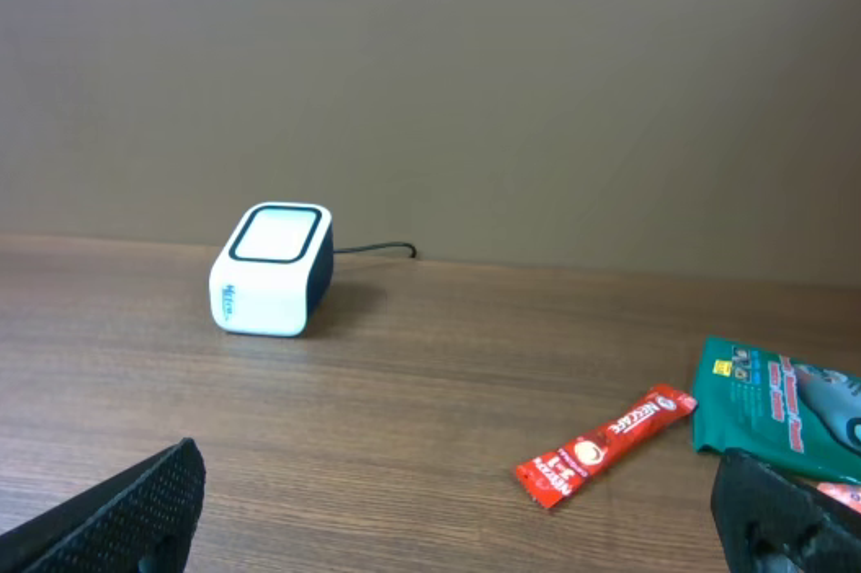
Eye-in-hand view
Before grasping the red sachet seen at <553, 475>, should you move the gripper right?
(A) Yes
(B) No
A
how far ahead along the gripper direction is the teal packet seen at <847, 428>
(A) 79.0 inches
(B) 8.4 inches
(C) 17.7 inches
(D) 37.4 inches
B
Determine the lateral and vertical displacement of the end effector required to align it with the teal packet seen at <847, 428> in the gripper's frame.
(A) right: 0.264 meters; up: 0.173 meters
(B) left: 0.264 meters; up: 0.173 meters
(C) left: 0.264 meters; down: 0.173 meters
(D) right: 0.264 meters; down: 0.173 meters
D
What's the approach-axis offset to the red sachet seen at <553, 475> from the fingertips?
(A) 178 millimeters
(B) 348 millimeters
A
